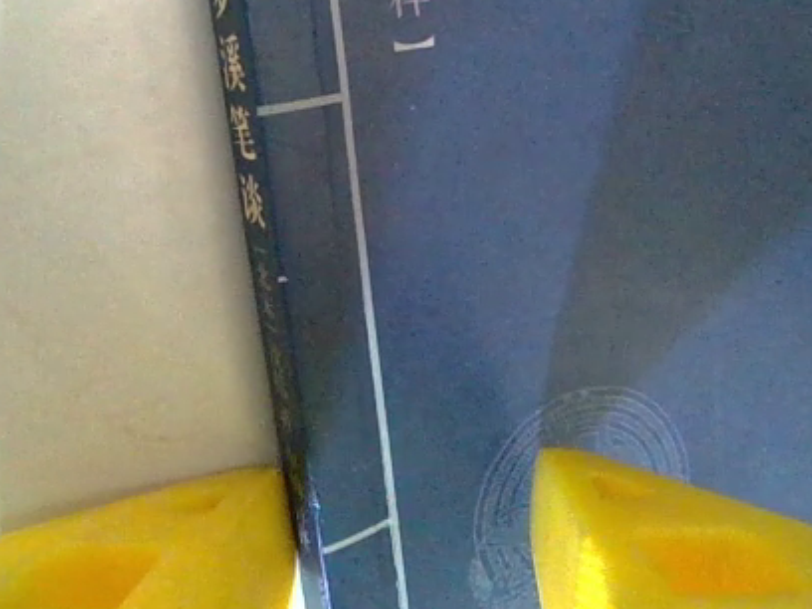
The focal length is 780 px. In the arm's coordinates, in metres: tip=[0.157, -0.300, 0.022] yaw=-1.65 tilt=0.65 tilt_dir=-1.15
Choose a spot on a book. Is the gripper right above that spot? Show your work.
Book: pixel (643, 221)
Going straight down, the gripper lands at: (399, 486)
Error right in the image ≈ 0.028 m
Error up in the image ≈ 0.030 m
Image right, in the arm's axes = (cos(yaw), sin(yaw)) = (cos(-1.65), sin(-1.65)) = (-0.079, -0.997)
Image up, in the arm's axes = (-sin(yaw), cos(yaw)) = (0.997, -0.079)
Move = error right * image right + error up * image up = 0.028 * (-0.079, -0.997) + 0.030 * (0.997, -0.079) = (0.028, -0.030) m
New position = tip + move = (0.157, -0.300) + (0.028, -0.030) = (0.185, -0.330) m
Length of the move = sqrt(0.028^2 + (-0.030)^2) = 0.041 m
Lined up (within 0.02 m)? 0.041 >= 0.02, so no
